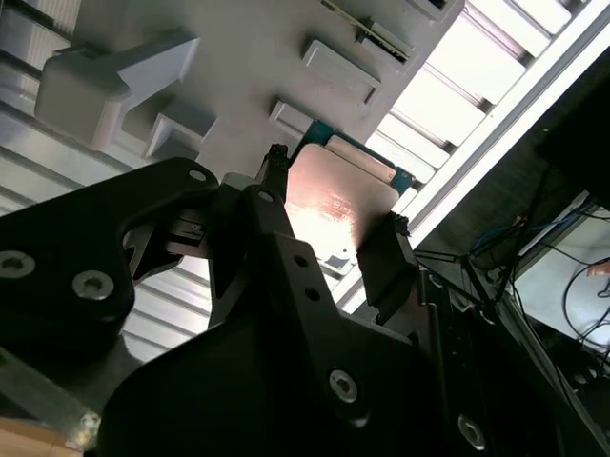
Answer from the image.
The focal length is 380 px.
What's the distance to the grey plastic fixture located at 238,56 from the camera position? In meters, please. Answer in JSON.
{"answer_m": 0.265}
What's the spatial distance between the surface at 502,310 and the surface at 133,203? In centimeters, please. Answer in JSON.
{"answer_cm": 117.0}
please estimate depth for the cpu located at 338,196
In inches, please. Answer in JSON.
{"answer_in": 5.7}
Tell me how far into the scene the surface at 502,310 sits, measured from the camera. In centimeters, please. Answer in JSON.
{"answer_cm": 105.9}
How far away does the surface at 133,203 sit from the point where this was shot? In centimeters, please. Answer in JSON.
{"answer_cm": 8.6}
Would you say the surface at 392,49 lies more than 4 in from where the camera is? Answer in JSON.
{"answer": true}
